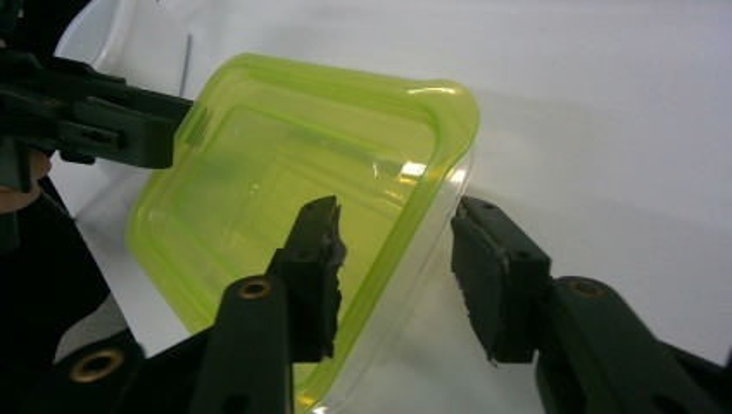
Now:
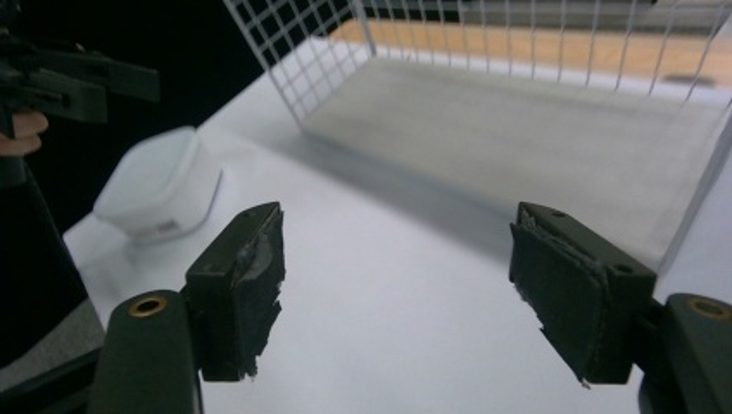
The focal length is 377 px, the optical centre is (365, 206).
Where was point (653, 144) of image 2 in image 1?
out of view
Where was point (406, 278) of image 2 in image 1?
[485, 78]
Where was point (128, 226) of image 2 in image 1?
hidden
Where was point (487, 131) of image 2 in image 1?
out of view
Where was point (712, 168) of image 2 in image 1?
out of view
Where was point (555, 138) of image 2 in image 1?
out of view
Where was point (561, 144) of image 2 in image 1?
out of view
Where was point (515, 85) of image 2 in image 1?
out of view
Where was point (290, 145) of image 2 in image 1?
out of view
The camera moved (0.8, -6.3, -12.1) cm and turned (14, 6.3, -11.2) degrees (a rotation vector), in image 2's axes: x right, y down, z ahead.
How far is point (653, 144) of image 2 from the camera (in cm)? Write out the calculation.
Match in image 1: out of view, so can't triangulate
Estimated depth ~ 28.4 cm
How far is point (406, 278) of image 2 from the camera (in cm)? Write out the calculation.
Match in image 1: (485, 78)
Lens distortion: small
Without the rotation = (485, 78) rotated by (-14, -6.3, 11.2) degrees = (449, 196)
Parallax in y = 196 - 278 = -82 px
Pixels from centre = 196 - 206 = -10 px
Depth = (focal length * move down - pixels from centre * move ahead) / parallax = (377 * (-6.3) - (-10) * (-12.1)) / (-82) = (-2375.1 - 121) / (-82) = -2496.1 / (-82) = 30.4 cm
